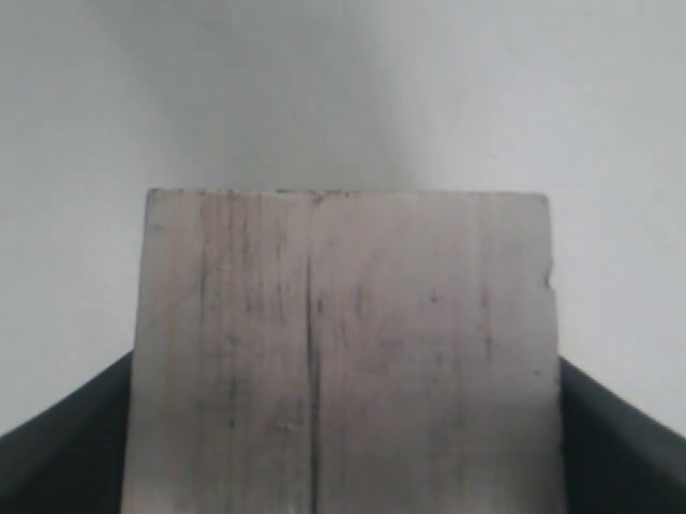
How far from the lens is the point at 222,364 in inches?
3.44

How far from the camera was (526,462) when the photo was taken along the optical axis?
87 millimetres

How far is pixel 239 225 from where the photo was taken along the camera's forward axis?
0.298 feet

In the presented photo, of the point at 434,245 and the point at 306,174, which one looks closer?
the point at 434,245

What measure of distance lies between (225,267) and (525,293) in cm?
5.1

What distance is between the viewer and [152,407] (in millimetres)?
87

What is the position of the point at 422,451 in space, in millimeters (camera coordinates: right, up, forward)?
(12, -31, 76)

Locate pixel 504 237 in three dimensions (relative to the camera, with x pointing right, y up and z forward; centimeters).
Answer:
(2.8, 0.0, 9.1)

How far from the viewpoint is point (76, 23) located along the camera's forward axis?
0.228 m

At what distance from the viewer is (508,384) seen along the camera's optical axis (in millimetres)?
88

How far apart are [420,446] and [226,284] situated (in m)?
0.040

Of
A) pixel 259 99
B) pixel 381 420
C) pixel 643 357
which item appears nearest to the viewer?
pixel 381 420

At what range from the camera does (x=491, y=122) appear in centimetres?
20.9

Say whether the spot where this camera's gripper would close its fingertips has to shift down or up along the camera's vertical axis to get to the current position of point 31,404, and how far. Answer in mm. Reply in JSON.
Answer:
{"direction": "down", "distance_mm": 31}

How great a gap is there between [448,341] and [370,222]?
24 mm

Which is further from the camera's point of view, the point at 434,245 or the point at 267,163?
the point at 267,163

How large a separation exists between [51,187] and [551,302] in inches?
7.85

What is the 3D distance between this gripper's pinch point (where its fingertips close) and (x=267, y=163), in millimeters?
113

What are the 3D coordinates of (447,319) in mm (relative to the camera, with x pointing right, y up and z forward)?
(18, -14, 88)

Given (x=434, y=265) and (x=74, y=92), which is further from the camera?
(x=74, y=92)

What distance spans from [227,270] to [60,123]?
0.561 feet

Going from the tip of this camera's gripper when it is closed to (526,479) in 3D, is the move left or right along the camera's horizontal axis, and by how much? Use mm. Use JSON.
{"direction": "right", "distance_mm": 30}

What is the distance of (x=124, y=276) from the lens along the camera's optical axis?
20.6cm

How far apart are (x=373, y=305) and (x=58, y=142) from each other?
0.607 ft

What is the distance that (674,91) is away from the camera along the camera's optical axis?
207mm

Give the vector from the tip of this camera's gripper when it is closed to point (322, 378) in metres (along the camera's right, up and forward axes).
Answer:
(-0.003, 0.009, -0.034)

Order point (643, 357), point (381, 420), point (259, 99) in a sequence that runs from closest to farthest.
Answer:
point (381, 420) → point (643, 357) → point (259, 99)
